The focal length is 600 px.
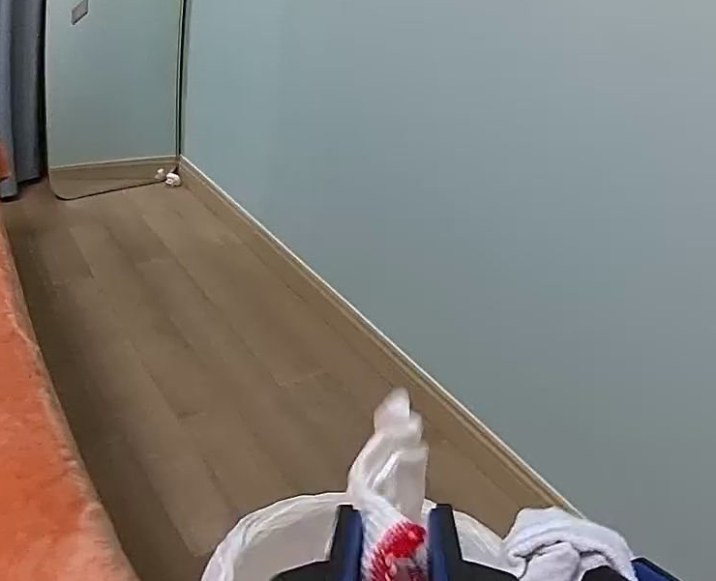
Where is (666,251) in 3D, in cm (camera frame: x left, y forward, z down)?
(-45.6, 80.5, -6.8)

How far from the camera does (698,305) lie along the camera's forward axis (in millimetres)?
777

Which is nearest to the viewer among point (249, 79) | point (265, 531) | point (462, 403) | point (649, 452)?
point (265, 531)

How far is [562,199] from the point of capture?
93.5 cm

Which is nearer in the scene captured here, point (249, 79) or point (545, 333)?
point (545, 333)

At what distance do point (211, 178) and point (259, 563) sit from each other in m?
1.687

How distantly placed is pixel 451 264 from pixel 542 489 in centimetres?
47.5

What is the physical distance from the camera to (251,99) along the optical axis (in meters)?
1.629

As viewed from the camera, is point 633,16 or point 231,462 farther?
point 231,462

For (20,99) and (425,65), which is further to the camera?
(20,99)

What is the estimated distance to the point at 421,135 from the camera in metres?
1.157

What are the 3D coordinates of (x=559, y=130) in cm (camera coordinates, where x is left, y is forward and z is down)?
(-32.2, 91.0, -26.8)

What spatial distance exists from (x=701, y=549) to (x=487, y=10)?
39.68 inches

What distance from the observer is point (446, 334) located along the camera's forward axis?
1.216 meters

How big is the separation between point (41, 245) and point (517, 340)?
1.342 metres

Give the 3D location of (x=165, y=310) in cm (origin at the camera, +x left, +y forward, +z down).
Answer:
(47.5, 142.4, 4.2)

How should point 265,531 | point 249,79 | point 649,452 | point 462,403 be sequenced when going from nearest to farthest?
point 265,531 → point 649,452 → point 462,403 → point 249,79

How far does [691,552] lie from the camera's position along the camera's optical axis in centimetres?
82.7

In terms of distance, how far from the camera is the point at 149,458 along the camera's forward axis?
1.033m

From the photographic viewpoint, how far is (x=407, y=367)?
1.306m

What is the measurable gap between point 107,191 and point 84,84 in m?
0.387

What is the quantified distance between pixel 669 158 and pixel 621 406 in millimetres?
416

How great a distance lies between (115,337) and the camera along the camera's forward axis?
1.303 metres
